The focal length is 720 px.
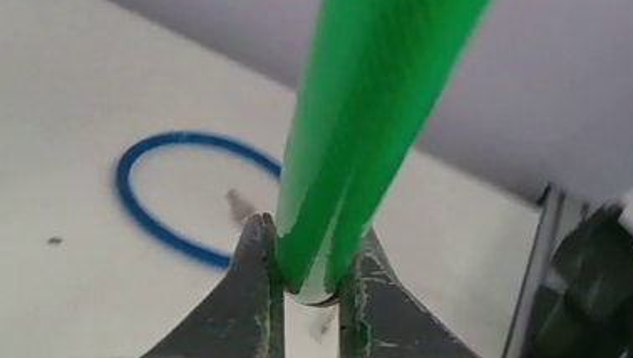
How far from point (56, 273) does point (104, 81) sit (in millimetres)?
299

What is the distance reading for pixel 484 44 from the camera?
2.733 feet

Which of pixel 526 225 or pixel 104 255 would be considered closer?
pixel 104 255

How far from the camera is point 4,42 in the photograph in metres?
0.778

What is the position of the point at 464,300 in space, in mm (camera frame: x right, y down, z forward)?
(134, 109, 654)

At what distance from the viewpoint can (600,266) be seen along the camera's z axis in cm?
52.5

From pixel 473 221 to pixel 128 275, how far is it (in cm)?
37.6

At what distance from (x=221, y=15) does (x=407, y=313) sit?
2.933 feet

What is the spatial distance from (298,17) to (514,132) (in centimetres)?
30.4

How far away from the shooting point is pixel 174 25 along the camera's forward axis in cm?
97.8

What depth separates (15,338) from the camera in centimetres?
48.0

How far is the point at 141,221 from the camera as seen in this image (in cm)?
60.8

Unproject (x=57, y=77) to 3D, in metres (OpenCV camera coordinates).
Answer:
(-0.271, -0.107, 0.751)

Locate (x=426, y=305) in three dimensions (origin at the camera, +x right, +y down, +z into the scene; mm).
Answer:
(96, 110, 636)

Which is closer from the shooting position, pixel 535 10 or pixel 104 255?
pixel 104 255

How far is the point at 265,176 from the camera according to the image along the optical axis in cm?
71.8

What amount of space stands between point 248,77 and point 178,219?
0.300m

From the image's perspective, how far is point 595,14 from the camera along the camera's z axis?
774 mm

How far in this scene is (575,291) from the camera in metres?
0.538

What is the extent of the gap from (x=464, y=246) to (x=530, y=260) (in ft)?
0.242
